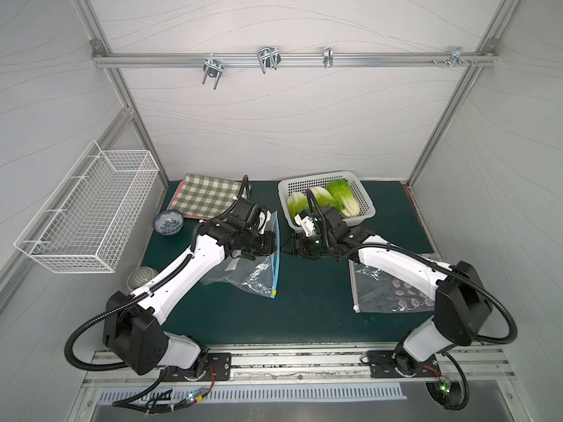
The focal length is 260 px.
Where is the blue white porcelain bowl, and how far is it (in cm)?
(169, 222), 107.1 cm
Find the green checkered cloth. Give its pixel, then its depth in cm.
(201, 196), 117.6 cm
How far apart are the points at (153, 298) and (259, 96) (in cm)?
76.8
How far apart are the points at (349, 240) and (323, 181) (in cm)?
55.7
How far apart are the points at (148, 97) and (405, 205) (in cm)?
114.5
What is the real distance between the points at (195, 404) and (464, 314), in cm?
69.2
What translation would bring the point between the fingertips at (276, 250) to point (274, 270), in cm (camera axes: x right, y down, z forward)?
-0.5, 5.9, -2.1
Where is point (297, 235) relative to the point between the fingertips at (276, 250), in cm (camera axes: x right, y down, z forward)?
6.1, -5.1, -5.9
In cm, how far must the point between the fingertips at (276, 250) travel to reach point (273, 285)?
10.3
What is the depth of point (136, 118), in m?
0.966
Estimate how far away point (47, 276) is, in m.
0.580
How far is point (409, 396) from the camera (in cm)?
71.0
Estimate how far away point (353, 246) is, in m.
0.602
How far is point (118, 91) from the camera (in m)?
0.887
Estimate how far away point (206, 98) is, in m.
0.945
